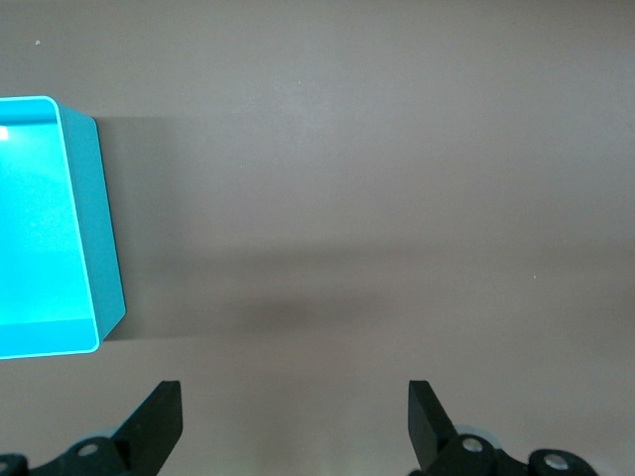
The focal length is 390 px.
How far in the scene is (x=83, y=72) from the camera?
529mm

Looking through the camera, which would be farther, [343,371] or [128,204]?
[343,371]

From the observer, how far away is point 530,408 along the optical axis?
0.679 m

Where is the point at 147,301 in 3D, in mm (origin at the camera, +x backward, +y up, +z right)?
(-601, -94, -272)

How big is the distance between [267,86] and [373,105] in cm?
15.5

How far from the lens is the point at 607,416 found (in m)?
0.690

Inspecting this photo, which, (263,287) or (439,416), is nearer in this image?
(439,416)

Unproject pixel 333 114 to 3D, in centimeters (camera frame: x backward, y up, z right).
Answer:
(-55.8, 18.6, 1.9)

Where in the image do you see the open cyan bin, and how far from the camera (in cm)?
(94, 228), 51.1 cm

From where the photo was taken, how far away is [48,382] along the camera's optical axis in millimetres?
621

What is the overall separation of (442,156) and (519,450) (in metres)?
0.555

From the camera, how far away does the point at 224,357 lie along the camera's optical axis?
628 mm

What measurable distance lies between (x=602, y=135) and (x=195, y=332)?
0.706 meters

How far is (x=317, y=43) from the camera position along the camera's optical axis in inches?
21.13

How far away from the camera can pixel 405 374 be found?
25.64 inches

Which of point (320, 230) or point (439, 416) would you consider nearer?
point (439, 416)

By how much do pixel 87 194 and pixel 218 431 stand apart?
43.8 centimetres

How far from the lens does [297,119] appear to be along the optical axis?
21.92 inches
